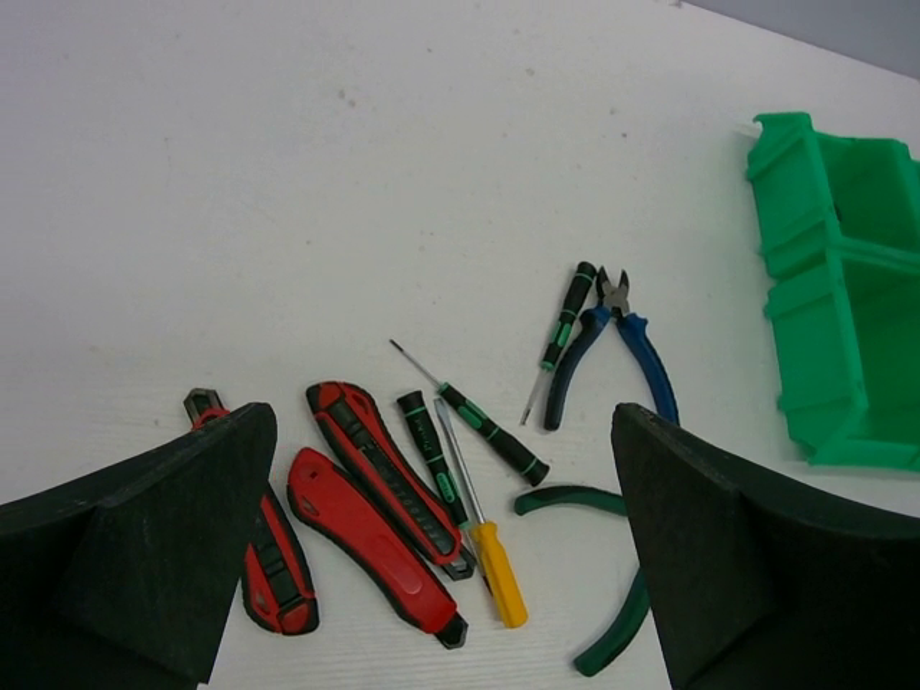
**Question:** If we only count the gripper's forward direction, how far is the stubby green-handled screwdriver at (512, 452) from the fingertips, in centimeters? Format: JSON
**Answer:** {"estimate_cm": 11.3}

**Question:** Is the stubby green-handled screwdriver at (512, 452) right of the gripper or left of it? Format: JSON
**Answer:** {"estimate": "right"}

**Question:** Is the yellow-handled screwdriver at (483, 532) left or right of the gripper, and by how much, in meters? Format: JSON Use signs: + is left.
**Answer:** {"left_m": -0.019}

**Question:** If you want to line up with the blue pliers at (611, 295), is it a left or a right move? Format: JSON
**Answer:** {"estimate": "right"}

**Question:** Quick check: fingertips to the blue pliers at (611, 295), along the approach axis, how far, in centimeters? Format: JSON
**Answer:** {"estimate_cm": 24.1}

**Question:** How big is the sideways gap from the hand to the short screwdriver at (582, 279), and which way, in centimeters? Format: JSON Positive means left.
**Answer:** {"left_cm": -10.2}

